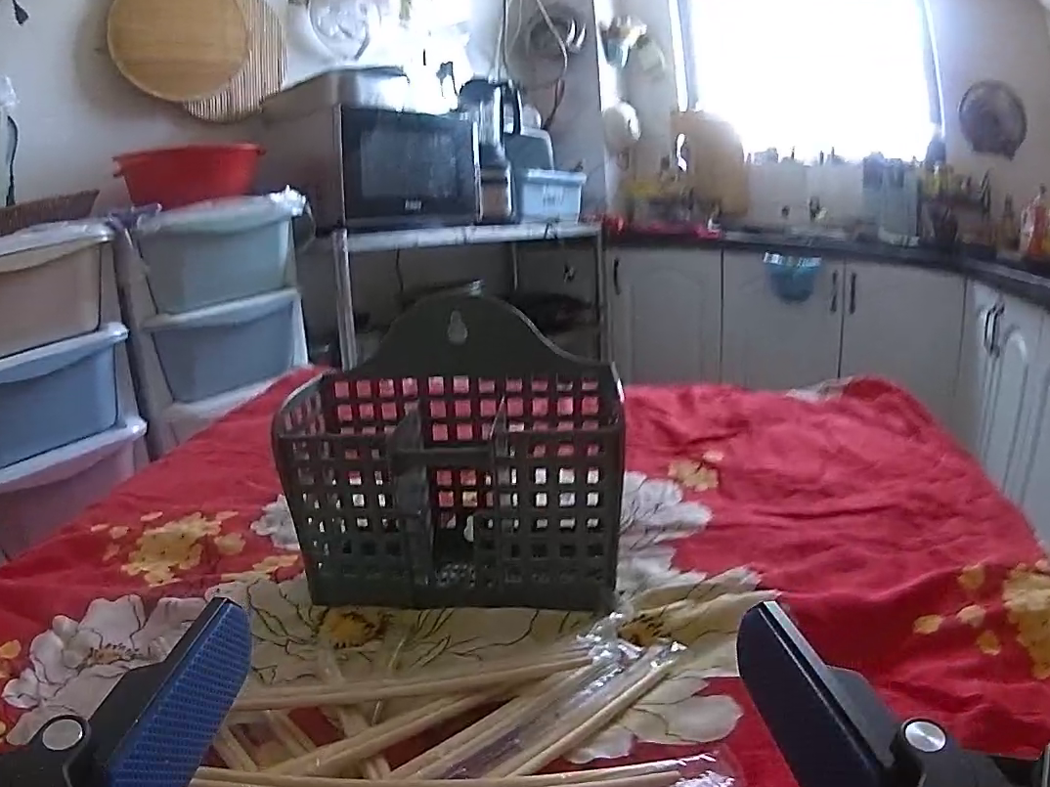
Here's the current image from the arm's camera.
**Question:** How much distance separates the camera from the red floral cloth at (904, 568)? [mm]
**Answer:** Approx. 287 millimetres.

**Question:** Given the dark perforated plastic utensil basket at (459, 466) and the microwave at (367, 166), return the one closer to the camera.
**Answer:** The dark perforated plastic utensil basket.

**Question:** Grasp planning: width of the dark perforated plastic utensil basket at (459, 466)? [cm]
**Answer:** Approx. 17.1 centimetres.

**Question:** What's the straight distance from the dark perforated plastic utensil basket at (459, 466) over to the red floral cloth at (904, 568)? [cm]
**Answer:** Approx. 26.4 centimetres.

